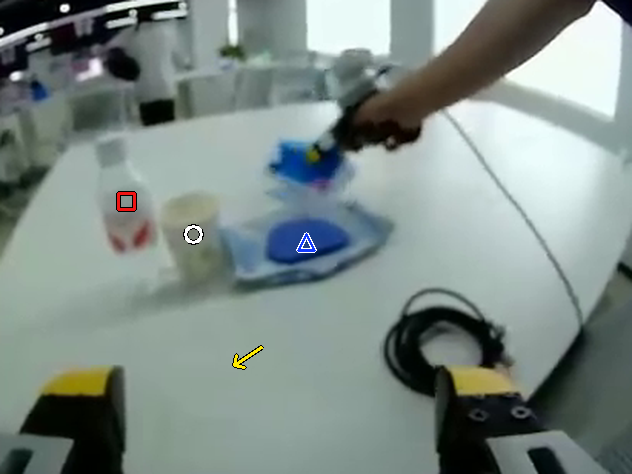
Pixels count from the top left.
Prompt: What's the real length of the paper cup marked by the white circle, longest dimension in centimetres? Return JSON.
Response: {"estimate_cm": 9.6}

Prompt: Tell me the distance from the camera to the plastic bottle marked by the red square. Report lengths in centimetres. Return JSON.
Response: {"estimate_cm": 29.2}

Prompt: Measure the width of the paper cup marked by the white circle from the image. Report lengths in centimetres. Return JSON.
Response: {"estimate_cm": 5.4}

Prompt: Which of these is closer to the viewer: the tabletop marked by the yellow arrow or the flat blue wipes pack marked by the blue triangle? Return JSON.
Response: {"estimate": "tabletop"}

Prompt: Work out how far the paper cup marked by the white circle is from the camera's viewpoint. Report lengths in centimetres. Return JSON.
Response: {"estimate_cm": 32.6}

